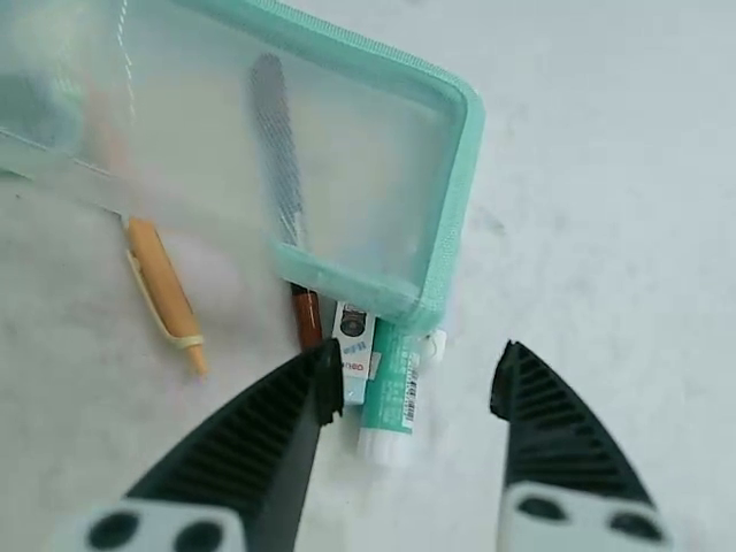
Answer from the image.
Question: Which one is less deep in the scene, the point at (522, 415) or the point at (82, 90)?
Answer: Checking the point at (522, 415) against the point at (82, 90), the one with less depth is the point at (522, 415).

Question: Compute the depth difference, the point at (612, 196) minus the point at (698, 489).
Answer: Taking the point at (698, 489) as the reference, the point at (612, 196) is farther away by 3.7 cm.

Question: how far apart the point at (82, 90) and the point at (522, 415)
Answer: A string stretched from the point at (82, 90) to the point at (522, 415) would measure 22.2 cm.

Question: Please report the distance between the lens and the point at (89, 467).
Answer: As far as I can tell, the point at (89, 467) is 17.8 cm from the camera.

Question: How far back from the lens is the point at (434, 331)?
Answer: In this image, the depth of the point at (434, 331) is roughly 20.2 cm.

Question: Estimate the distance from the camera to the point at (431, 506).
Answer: The depth of the point at (431, 506) is 19.3 cm.

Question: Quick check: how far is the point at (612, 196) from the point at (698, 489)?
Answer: The vector from the point at (612, 196) to the point at (698, 489) has a length of 13.3 cm.

